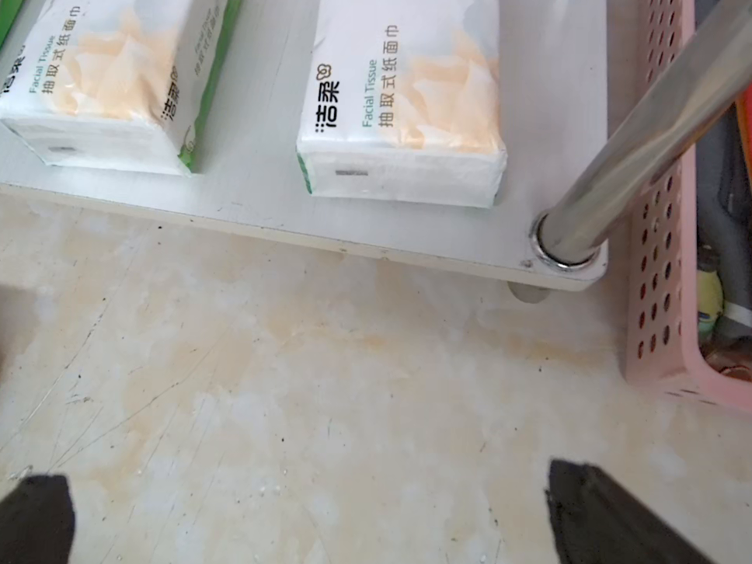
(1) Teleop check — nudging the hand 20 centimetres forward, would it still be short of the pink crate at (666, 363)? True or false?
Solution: false
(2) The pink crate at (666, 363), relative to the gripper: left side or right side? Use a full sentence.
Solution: Relative to my fingers, the pink crate at (666, 363) is on my right.
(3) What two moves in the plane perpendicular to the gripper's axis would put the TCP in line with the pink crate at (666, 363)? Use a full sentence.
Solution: Move the gripper 16.0 centimetres to the right and 7.2 centimetres down.
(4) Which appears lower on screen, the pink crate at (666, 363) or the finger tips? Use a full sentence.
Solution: The finger tips are lower in the image.
